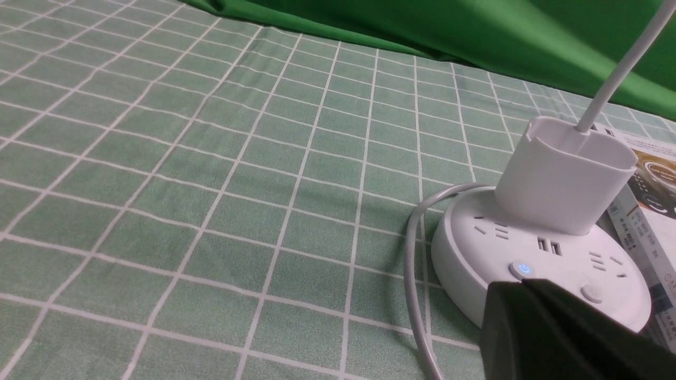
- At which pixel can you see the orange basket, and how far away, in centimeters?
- This photo doesn't show any orange basket.
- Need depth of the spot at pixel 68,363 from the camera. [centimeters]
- 22.1 cm
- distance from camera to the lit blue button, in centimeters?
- 28.3 cm
